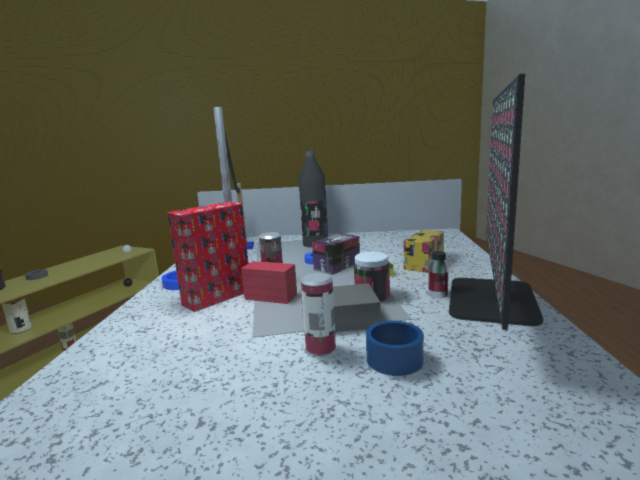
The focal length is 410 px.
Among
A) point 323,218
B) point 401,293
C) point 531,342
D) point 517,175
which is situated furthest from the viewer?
point 323,218

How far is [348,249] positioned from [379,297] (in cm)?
25.9

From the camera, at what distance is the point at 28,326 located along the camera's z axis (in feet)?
4.82

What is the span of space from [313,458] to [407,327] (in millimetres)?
281

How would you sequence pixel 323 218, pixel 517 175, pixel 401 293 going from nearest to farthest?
pixel 517 175 → pixel 401 293 → pixel 323 218

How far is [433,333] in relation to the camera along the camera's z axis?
2.451 ft

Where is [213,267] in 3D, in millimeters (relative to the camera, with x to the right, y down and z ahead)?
(-240, 62, 915)

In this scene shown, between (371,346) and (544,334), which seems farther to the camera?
(544,334)

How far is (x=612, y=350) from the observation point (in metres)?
2.31

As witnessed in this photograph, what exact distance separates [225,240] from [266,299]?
0.537ft

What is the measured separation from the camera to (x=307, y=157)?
130.7 centimetres

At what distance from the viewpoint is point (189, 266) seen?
0.87 metres

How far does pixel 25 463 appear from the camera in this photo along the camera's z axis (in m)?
0.49

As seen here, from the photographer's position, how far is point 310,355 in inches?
27.41

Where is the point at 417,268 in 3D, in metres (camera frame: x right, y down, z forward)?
(0.257, 0.075, 1.072)

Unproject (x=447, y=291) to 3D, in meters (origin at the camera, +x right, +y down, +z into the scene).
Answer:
(0.283, 0.114, 0.904)

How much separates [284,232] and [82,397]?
3.251ft

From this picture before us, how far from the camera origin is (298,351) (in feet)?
2.33

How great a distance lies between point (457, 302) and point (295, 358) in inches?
14.64

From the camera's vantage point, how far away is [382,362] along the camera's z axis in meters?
0.63

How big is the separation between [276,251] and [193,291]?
0.21 meters

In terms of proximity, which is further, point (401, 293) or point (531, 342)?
point (401, 293)

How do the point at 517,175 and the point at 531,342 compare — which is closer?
the point at 517,175
